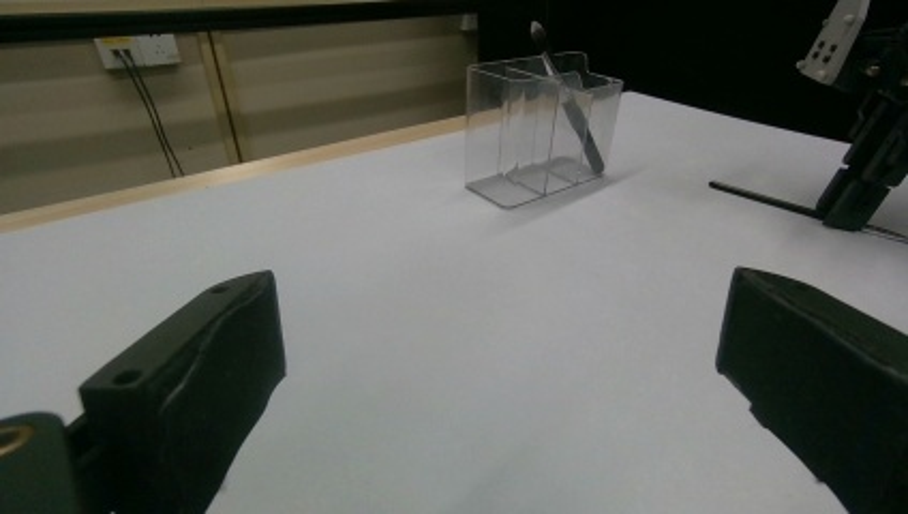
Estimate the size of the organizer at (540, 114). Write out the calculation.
Physical size ≈ 11.4 cm
Opposite edges: (542, 196), (545, 66)
Size in the image = √((545 - 542)² + (196 - 66)²) = 130 px
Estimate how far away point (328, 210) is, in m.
0.366
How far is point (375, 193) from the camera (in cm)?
39.5
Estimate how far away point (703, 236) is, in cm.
34.2
